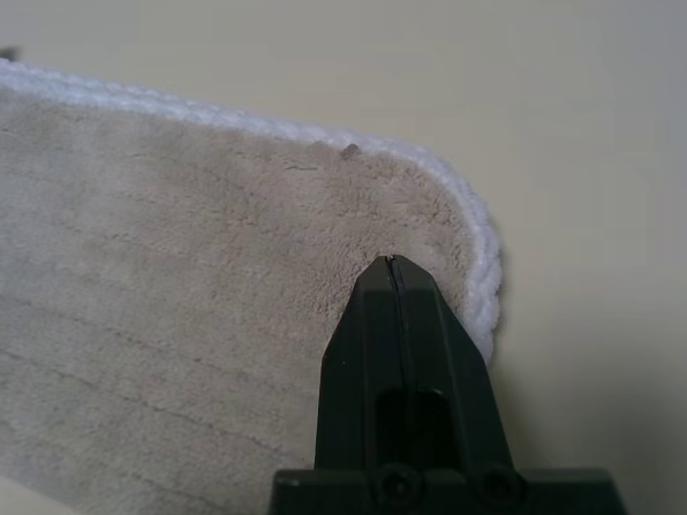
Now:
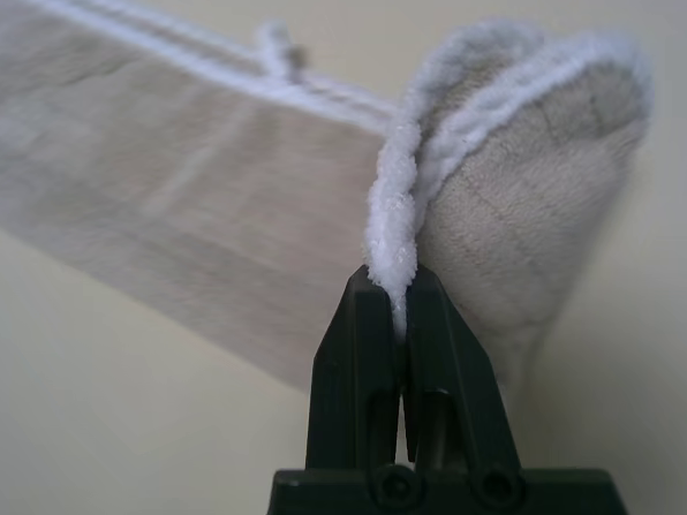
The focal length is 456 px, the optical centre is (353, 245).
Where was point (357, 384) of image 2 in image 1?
on the gripper
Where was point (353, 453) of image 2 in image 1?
on the gripper
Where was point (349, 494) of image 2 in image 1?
on the gripper
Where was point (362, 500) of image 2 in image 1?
on the gripper
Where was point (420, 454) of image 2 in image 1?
on the gripper
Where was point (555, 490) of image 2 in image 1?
on the gripper
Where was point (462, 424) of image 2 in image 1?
on the gripper
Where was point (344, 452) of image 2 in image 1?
on the gripper
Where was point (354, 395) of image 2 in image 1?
on the gripper
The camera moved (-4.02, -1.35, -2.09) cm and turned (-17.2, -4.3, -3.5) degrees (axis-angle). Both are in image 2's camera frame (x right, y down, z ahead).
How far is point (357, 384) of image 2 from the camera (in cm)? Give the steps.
Match in image 1: it moves with the camera, so can't triangulate
Depth by eye ≈ 7.8 cm
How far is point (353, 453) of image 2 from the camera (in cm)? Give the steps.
Match in image 1: it moves with the camera, so can't triangulate
Depth by eye ≈ 6.8 cm
